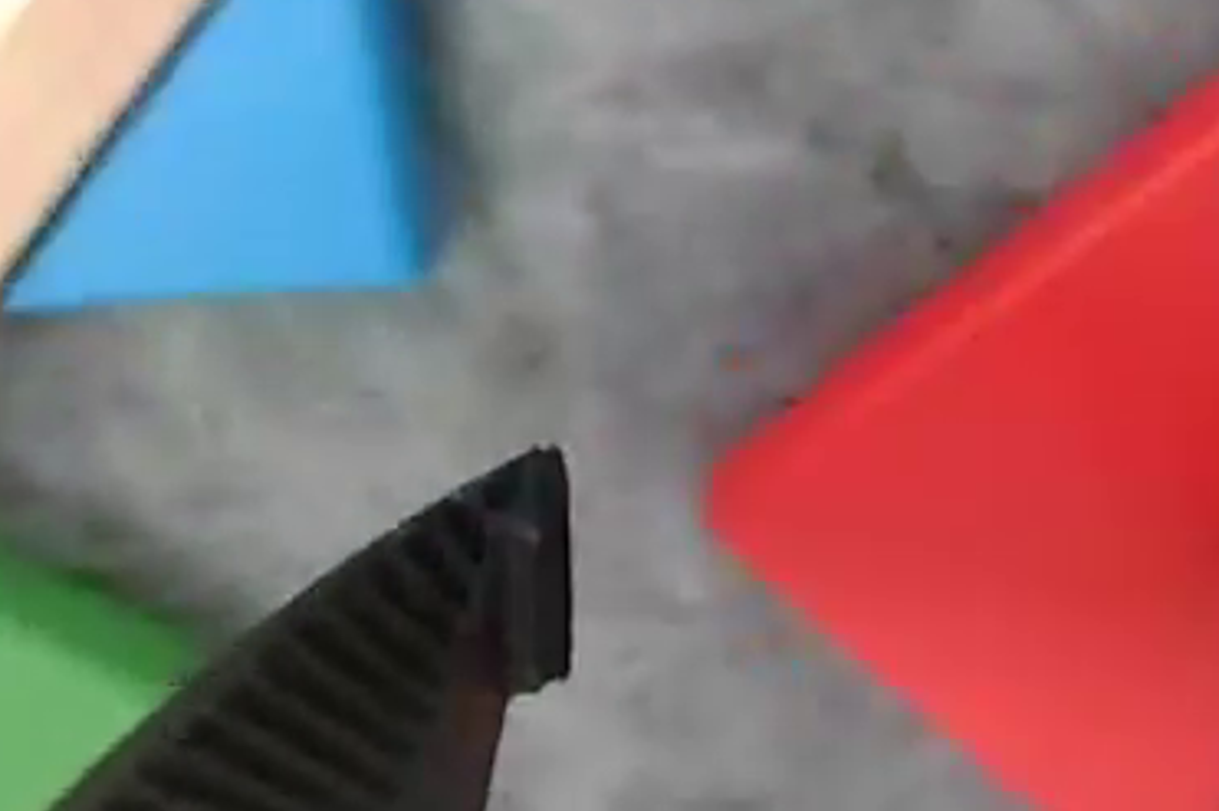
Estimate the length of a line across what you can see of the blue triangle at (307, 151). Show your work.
True span ~ 2.3 cm
Opposite edges: (171, 58), (431, 236)
Span in pixels = sqrt((431 - 171)**2 + (236 - 58)**2) = 315 px
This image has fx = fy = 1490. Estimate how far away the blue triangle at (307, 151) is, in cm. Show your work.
Distance from the camera = focal length * true span / span in pixels = 1490 * 2.3 / 315 = 10.9 cm
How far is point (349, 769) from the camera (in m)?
0.090
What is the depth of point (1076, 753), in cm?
13.1
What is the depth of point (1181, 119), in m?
0.112
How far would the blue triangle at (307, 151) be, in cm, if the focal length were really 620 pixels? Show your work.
Distance from the camera = focal length * true span / span in pixels = 620 * 2.3 / 315 = 4.5 cm
